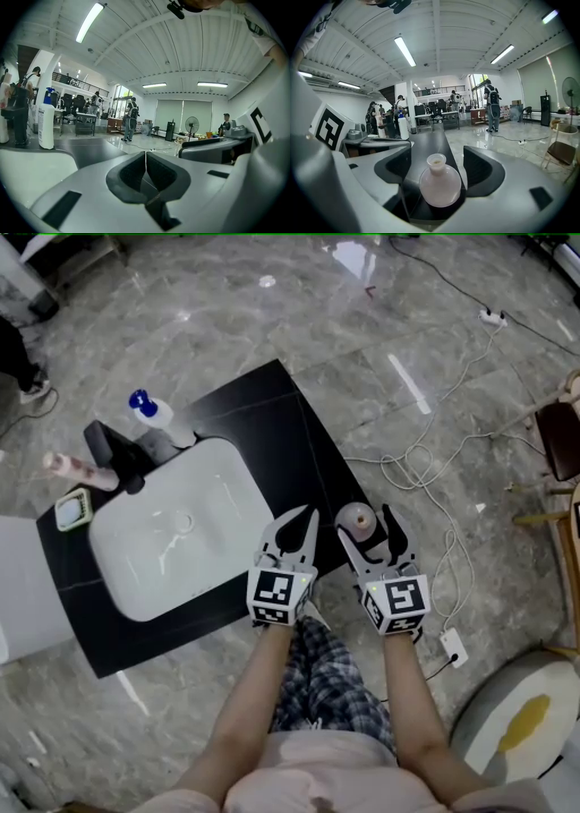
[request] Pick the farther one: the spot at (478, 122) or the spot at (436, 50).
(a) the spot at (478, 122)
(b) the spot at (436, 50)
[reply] (a)
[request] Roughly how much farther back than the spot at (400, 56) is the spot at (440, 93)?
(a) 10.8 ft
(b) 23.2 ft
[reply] (a)
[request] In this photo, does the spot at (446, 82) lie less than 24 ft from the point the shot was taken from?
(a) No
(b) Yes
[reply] (b)
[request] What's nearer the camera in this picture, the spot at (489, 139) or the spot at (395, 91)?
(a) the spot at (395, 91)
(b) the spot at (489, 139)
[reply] (b)
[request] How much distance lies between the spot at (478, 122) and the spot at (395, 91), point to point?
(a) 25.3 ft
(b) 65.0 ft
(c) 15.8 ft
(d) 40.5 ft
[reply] (c)
